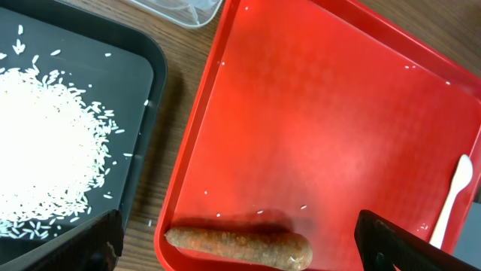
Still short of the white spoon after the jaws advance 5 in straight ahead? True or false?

True

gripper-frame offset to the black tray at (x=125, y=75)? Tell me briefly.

Roughly 3.6 in left, 1.2 in up and 4.9 in forward.

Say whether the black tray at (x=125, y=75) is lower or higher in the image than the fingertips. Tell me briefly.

In the image, the black tray at (x=125, y=75) appears higher than the fingertips.

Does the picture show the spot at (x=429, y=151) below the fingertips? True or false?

False.

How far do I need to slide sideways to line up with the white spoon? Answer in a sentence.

That's 12.1 in right.

